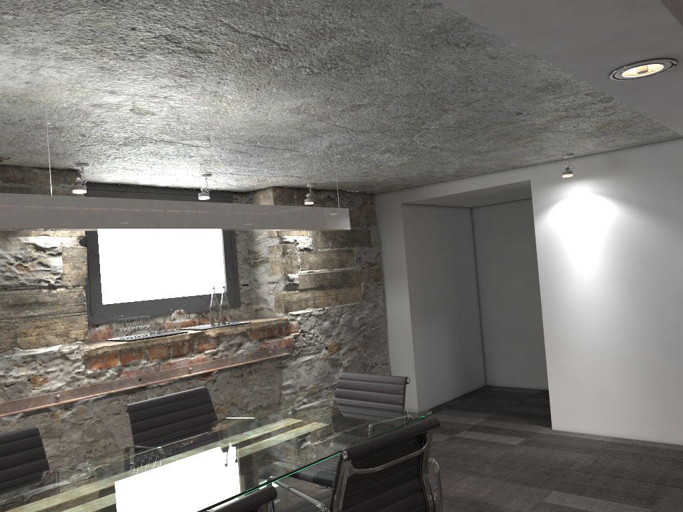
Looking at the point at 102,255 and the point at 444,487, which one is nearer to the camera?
the point at 444,487

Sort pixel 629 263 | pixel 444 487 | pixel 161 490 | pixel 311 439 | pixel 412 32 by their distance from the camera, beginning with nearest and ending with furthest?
pixel 412 32 < pixel 161 490 < pixel 311 439 < pixel 444 487 < pixel 629 263

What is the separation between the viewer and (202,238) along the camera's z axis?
15.5 feet

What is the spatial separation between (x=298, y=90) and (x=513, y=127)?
152cm

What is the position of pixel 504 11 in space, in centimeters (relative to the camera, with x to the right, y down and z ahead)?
(40, -60, 144)

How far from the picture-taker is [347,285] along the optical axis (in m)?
5.42

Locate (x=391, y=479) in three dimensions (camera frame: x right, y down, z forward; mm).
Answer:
(184, 814, 2158)

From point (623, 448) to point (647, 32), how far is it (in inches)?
135

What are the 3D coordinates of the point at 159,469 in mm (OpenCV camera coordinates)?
(-700, 818, 2270)

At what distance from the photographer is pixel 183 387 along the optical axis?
13.2ft

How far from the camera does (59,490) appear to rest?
83.2 inches

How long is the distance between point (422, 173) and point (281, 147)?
67.1 inches

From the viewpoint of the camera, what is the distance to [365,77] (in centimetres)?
228

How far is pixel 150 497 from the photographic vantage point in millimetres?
1976

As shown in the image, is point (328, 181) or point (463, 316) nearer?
point (328, 181)

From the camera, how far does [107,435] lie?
3610mm

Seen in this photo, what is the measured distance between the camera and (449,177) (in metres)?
5.11

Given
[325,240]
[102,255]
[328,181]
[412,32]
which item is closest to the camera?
[412,32]

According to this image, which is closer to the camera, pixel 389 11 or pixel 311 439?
pixel 389 11

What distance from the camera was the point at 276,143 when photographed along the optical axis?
3286 millimetres

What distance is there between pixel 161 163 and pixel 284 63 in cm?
177

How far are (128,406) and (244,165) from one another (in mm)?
1683

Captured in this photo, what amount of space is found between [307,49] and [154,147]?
4.96 feet
